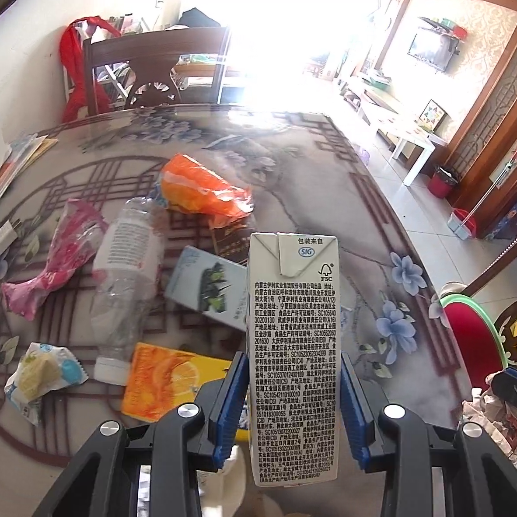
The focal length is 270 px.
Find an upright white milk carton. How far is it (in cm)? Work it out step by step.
Position in the image: (293, 333)
Endpoints: (249, 359), (340, 359)
Apparent size = 340 - 249 = 91 px
Real size ~ 3.6 cm
Depth = focal length * real size / apparent size = 270 * 3.6 / 91 = 10.7 cm
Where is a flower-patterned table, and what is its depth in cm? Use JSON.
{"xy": [314, 184], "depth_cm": 38.5}
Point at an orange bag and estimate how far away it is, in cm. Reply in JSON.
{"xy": [200, 190], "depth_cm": 24.2}
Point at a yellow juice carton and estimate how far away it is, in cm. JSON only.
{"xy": [163, 379], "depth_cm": 16.9}
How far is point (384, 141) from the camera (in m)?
2.42
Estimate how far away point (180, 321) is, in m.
0.23
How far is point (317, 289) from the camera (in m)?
0.11
